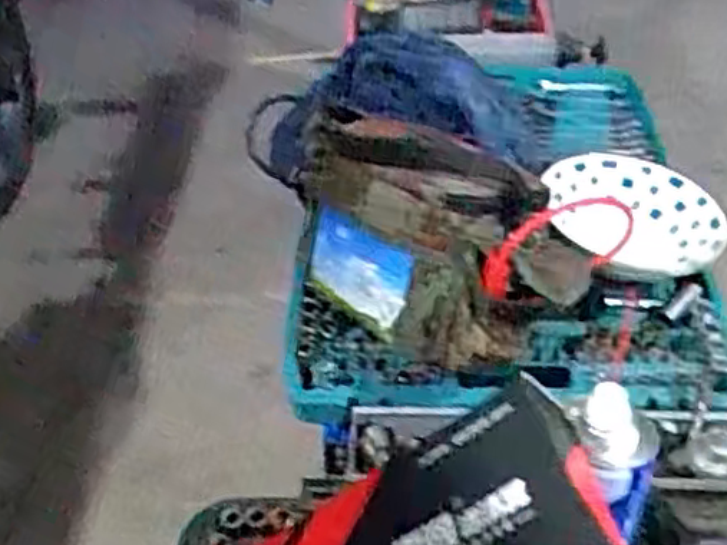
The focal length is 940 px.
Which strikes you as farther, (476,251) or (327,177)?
(327,177)

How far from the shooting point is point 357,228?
904 mm

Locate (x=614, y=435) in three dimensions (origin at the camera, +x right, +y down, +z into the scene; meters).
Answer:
(0.149, 0.097, 0.561)

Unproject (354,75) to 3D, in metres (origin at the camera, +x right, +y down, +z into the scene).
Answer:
(-0.011, -0.259, 1.239)

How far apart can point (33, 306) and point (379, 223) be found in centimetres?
150.1

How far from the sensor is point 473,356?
33.46 inches

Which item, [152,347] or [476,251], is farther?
[152,347]

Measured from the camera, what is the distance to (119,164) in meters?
2.85

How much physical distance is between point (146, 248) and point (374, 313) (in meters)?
1.62

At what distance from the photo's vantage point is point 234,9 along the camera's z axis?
2.70m

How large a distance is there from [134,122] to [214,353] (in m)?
1.09

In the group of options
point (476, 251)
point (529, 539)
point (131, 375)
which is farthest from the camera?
point (131, 375)

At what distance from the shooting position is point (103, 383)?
6.653ft

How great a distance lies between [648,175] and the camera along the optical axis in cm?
107.5

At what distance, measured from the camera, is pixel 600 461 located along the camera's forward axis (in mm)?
564

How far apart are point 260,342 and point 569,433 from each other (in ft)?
5.03

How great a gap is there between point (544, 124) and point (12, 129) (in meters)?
1.44

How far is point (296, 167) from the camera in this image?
3.277 feet

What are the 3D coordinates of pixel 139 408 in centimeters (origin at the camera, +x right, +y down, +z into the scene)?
(-46.7, 28.3, 196.6)

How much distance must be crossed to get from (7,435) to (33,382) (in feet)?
0.48

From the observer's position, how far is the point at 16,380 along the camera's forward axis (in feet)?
6.62

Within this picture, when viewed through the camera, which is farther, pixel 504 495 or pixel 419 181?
pixel 419 181

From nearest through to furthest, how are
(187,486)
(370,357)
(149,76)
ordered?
(370,357)
(187,486)
(149,76)
